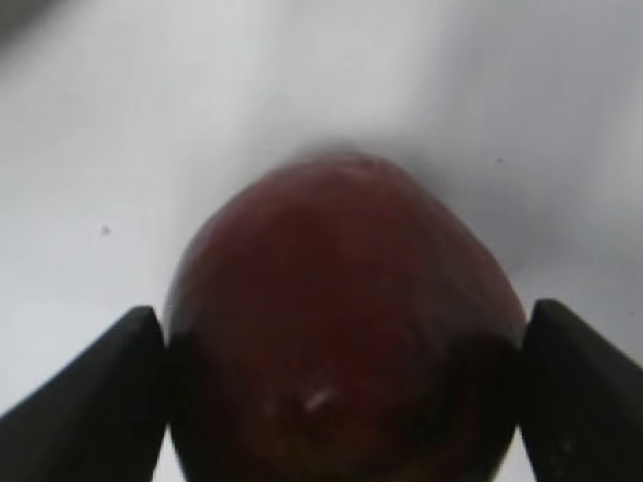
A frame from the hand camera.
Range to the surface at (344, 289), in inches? 4 in.
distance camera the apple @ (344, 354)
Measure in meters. 0.10 m.
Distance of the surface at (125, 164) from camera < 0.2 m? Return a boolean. True
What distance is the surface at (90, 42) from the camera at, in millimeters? 152 mm.
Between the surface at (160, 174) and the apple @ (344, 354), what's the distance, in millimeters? 89 mm.
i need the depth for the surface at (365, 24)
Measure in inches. 6 in.
